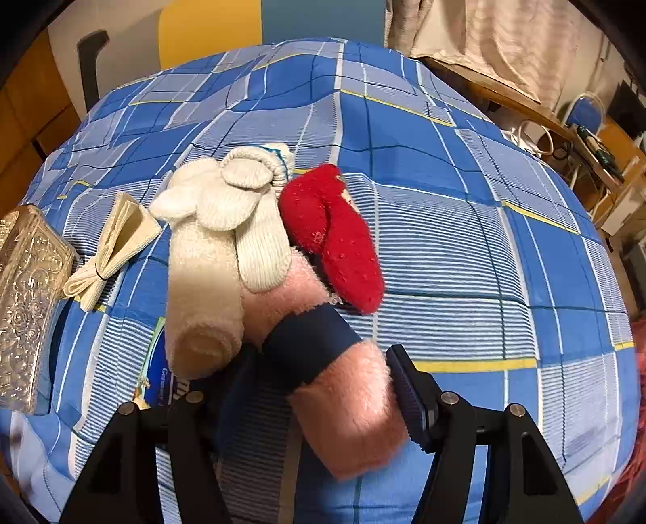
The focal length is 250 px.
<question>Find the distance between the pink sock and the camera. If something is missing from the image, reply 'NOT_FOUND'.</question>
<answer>around 0.090 meters</answer>
